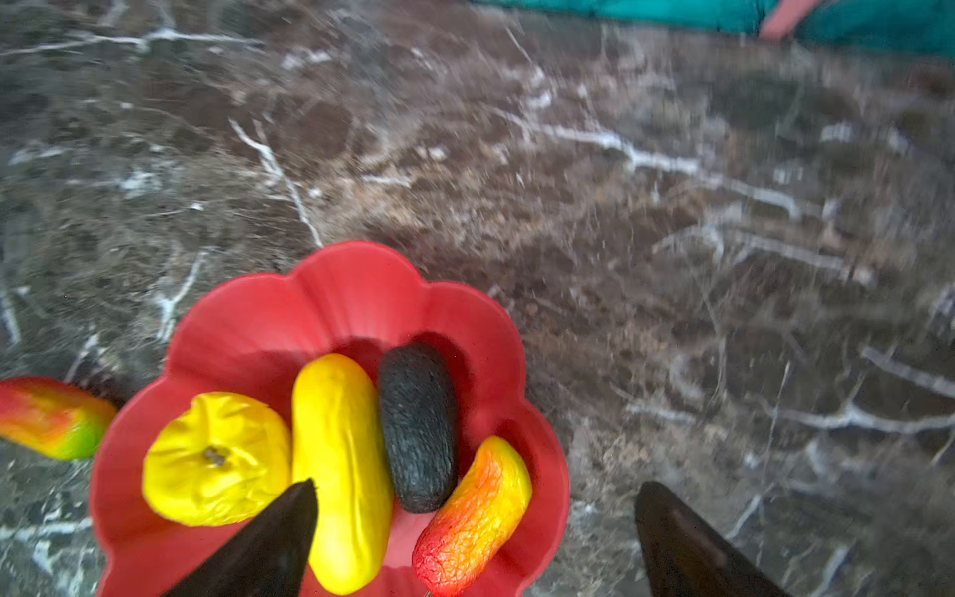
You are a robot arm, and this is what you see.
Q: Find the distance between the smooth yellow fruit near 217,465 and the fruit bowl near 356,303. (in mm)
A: The distance is about 111mm.
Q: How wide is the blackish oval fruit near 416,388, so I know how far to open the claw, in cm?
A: I'd say 4.2cm.
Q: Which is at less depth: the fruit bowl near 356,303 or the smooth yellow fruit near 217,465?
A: The smooth yellow fruit, it seems.
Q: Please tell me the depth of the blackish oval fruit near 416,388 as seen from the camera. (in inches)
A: Somewhere near 7.6in.
